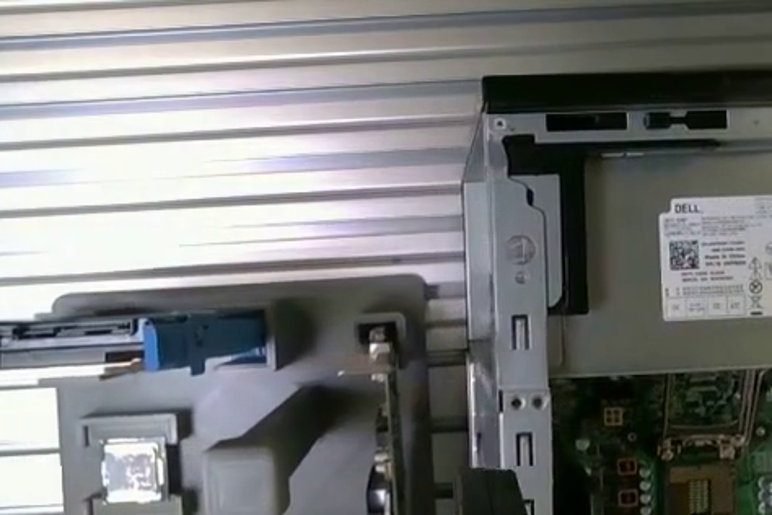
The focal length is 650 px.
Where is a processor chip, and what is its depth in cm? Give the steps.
Pixel: (134, 475)
Endpoints: (101, 470), (165, 470)
Apparent size = 165 - 101 = 64 px
Real size ≈ 3.6 cm
Depth = focal length × real size / apparent size = 650 × 3.6 / 64 = 36.6 cm
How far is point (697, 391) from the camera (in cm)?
36.7
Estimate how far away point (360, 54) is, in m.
0.377
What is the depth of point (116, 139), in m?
0.377
